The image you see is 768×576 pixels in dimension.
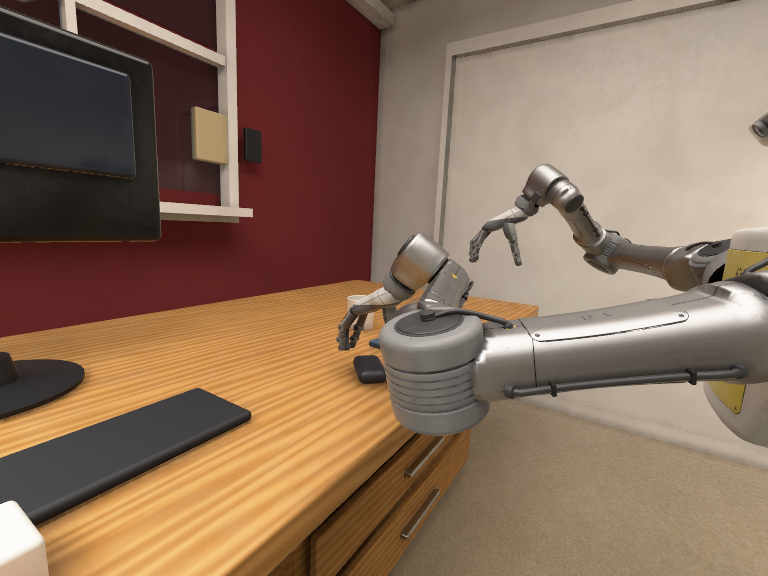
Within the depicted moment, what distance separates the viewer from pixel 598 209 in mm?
2107

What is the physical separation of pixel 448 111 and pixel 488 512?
230.2cm

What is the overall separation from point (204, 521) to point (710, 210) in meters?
2.420

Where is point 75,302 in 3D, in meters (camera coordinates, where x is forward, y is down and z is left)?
(1.408, 0.055, 1.173)

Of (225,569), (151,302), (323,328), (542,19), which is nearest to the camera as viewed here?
(225,569)

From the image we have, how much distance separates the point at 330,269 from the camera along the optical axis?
264.4 centimetres

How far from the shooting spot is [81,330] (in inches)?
39.64

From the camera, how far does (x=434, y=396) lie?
0.327 m

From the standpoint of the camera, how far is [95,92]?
0.683 meters

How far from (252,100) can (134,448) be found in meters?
1.915

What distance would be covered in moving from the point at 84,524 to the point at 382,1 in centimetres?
322.1

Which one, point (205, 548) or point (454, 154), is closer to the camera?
point (205, 548)

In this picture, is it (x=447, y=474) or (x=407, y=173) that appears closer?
(x=447, y=474)

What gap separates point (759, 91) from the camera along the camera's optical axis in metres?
1.714

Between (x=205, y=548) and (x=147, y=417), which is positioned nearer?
(x=205, y=548)

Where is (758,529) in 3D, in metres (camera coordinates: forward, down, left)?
(1.460, 0.951, -1.475)

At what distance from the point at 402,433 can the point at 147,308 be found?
1480 millimetres

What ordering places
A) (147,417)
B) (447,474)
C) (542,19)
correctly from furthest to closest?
1. (542,19)
2. (447,474)
3. (147,417)

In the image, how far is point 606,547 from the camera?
4.399ft

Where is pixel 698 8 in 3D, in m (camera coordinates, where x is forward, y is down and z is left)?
(1.794, -1.353, -1.523)

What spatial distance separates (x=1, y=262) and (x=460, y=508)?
1.870 m

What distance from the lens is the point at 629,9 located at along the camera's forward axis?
190.0 centimetres

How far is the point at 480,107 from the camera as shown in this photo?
239.0cm
